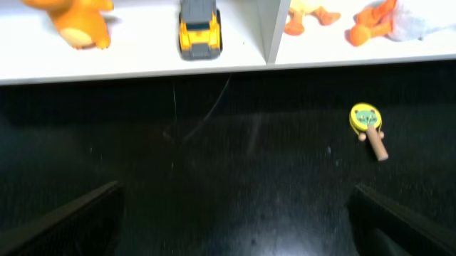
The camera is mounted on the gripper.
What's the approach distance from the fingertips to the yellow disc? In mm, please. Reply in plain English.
Estimated 315 mm.
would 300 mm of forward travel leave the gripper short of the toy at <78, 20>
Nope
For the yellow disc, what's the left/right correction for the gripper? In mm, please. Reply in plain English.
Something like 228 mm right.
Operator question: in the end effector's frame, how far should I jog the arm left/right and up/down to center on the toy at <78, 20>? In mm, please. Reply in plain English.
Shift 209 mm left and 66 mm up.
